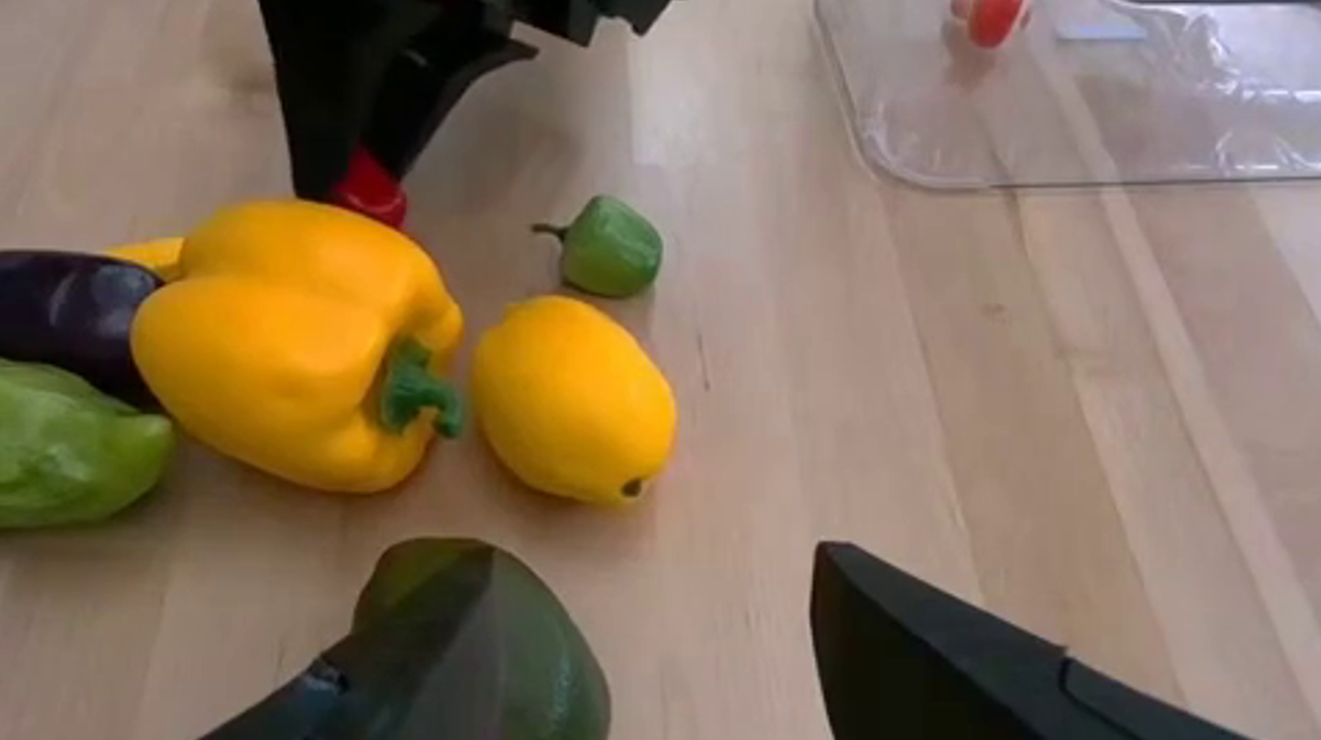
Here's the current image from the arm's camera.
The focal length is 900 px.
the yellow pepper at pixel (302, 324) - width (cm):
8.6
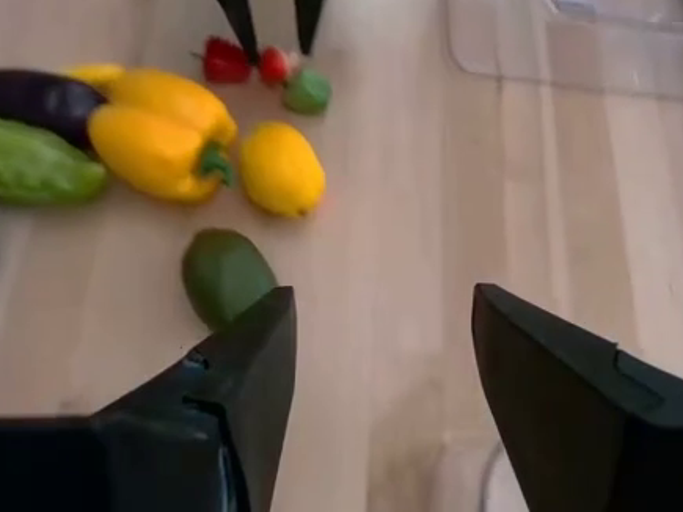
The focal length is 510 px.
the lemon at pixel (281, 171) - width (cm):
5.3
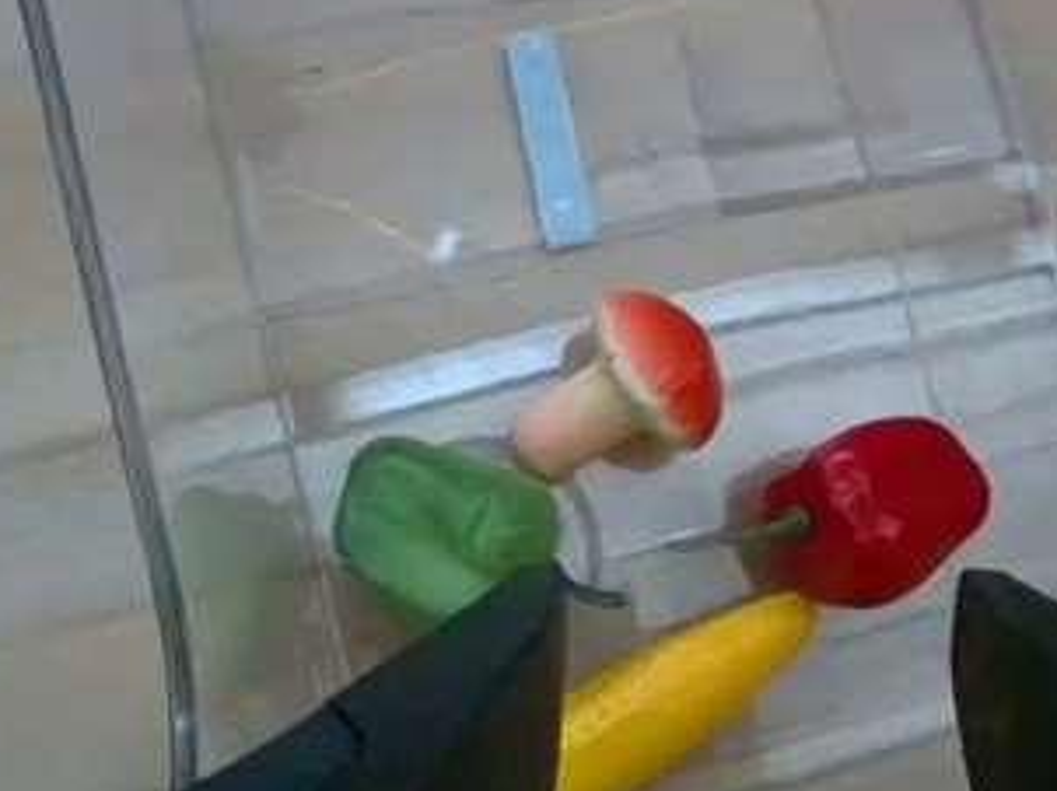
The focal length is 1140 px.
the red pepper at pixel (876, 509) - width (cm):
3.7
